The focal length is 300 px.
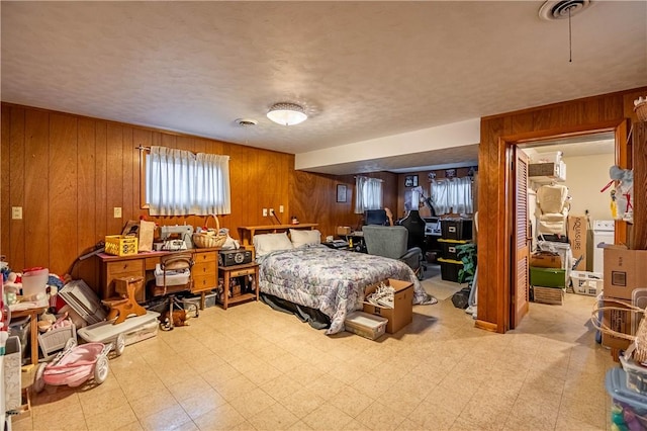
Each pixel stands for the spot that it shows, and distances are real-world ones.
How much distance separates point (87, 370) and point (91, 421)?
0.43 metres

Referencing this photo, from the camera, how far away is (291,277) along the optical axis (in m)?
3.71

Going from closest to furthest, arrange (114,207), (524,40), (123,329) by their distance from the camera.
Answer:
(524,40) → (123,329) → (114,207)

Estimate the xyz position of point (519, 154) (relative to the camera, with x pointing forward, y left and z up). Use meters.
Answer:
(3.38, -2.21, 0.69)

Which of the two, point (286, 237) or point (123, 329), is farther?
point (286, 237)

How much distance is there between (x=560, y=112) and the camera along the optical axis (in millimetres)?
2773

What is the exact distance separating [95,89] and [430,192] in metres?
6.71

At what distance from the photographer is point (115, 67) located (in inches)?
84.1

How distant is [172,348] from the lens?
9.18 ft

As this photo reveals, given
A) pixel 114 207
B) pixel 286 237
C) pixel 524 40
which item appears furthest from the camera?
pixel 286 237

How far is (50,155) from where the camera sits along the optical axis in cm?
313

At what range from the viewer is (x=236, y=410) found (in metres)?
1.93

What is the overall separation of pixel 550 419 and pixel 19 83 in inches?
179

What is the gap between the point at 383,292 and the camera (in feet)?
10.9

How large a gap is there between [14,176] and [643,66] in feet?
17.6

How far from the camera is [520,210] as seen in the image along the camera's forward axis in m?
3.49

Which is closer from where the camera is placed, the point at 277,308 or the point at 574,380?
the point at 574,380

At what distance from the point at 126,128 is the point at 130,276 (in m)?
1.78

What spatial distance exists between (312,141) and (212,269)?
2273 millimetres

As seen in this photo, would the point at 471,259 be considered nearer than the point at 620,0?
No

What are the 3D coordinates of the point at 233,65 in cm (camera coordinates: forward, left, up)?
(211, 64, 106)

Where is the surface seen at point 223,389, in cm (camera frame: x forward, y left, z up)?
(216, 72, -125)

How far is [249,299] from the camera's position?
165 inches
